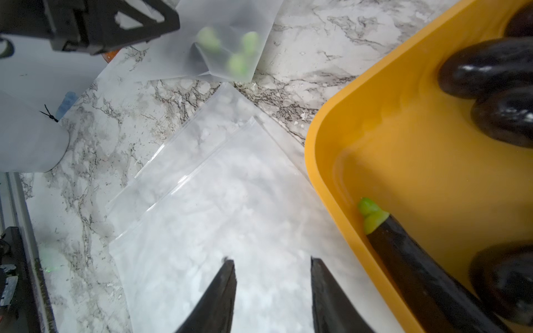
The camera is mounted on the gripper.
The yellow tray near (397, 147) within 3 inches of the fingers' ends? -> no
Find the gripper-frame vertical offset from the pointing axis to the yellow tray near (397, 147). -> 0.8 inches up
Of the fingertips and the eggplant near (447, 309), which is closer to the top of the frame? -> the fingertips
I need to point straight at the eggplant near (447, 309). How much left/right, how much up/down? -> 4.5 inches to the right; 1.7 inches down
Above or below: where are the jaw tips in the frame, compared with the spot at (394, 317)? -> above
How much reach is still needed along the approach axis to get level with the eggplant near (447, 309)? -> 0.3 inches
